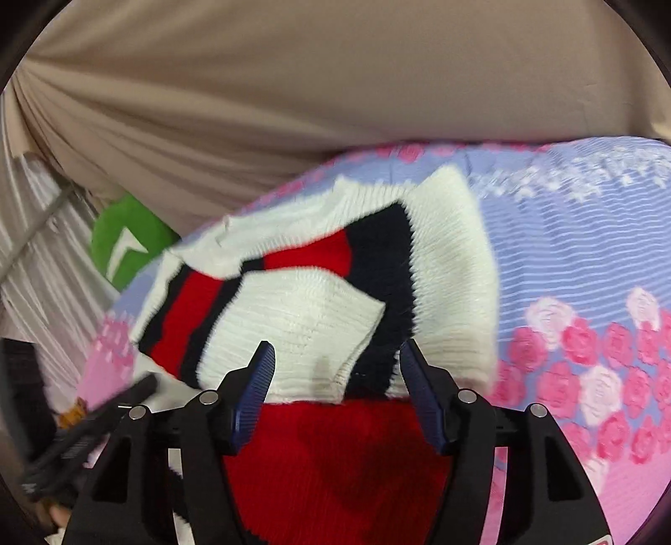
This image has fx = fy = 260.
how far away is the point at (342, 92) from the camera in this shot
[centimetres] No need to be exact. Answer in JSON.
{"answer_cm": 26}
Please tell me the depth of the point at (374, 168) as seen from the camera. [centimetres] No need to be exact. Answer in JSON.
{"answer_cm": 34}
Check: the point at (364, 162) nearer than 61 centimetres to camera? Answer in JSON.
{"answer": true}
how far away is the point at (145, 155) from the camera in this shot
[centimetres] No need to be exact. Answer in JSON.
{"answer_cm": 40}
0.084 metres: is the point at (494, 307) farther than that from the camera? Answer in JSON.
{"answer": true}
